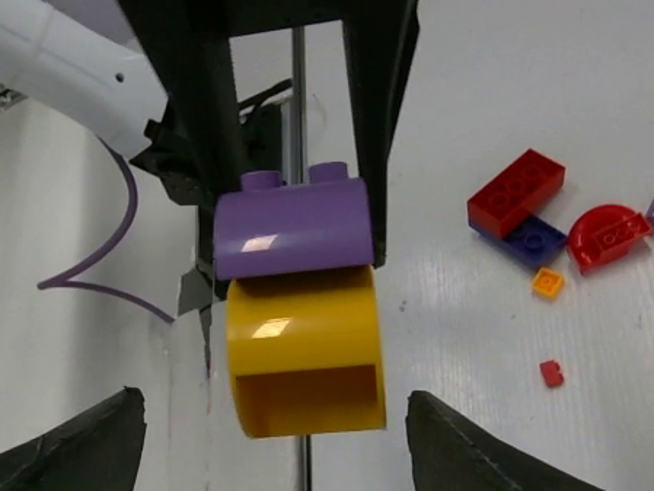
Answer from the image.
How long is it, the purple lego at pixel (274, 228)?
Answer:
0.032 m
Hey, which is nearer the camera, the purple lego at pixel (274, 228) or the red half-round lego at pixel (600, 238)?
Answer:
the purple lego
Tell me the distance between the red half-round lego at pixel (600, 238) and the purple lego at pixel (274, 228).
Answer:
0.334 m
